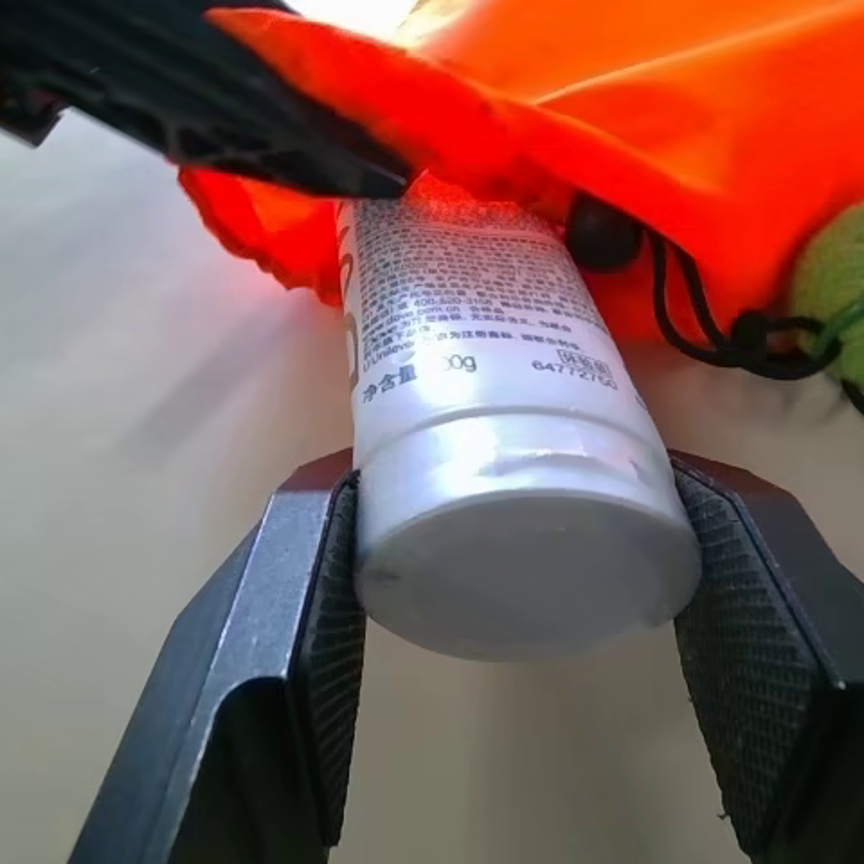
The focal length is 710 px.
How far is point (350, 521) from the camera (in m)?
0.080
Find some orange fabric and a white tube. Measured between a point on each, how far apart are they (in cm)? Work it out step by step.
Orange fabric: at (731, 121), depth ≈ 13.9 cm
White tube: at (524, 526), depth ≈ 7.4 cm
Difference across the image ≈ 8.6 cm
Depth difference = 13.9 - 7.4 = 6.5 cm
Straight-line distance = √(difference across the image² + depth difference²) = √(8.6² + 6.5²) = 10.8 cm
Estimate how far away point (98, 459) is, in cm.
16.4
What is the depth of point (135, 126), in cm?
13.2
